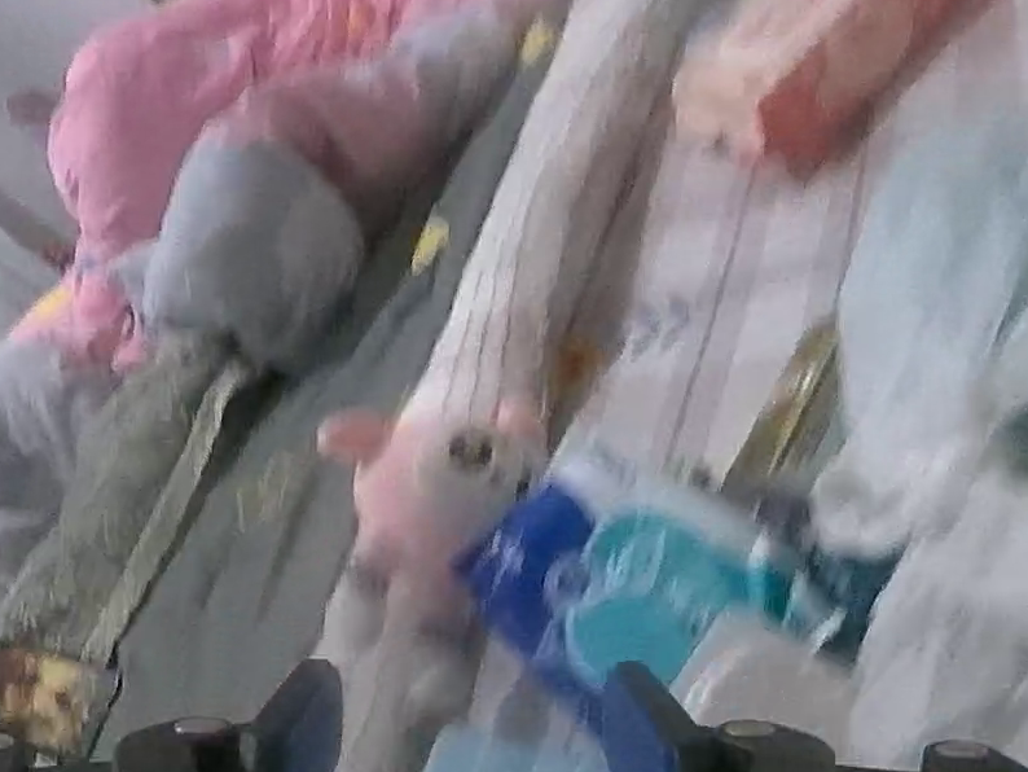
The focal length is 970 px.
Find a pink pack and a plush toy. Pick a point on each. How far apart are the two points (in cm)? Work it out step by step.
Pink pack: at (822, 38), depth ≈ 46.8 cm
Plush toy: at (434, 482), depth ≈ 45.8 cm
Gap across the image ≈ 31.9 cm
Depth gap = 46.8 − 45.8 = 1.0 cm
Distance = √(gap across the image² + depth gap²) = √(31.9² + 1.0²) = 31.9 cm
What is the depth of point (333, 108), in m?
0.819
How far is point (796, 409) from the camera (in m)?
0.360
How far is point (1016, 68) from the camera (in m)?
0.400
